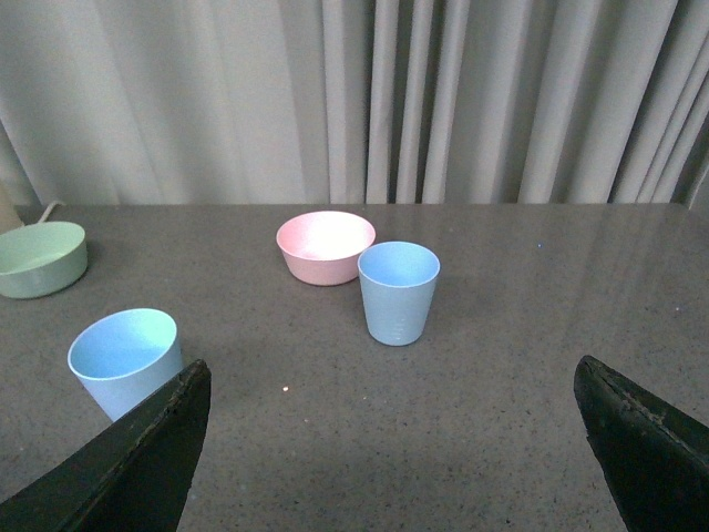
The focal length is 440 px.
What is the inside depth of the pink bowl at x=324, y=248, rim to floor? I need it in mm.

41 mm

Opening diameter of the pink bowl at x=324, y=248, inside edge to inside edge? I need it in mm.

109 mm

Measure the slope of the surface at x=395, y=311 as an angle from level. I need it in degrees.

84 degrees

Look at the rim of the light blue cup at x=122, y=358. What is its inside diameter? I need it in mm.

69 mm

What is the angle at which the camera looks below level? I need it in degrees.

33 degrees

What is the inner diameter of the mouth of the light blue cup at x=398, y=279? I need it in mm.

74 mm

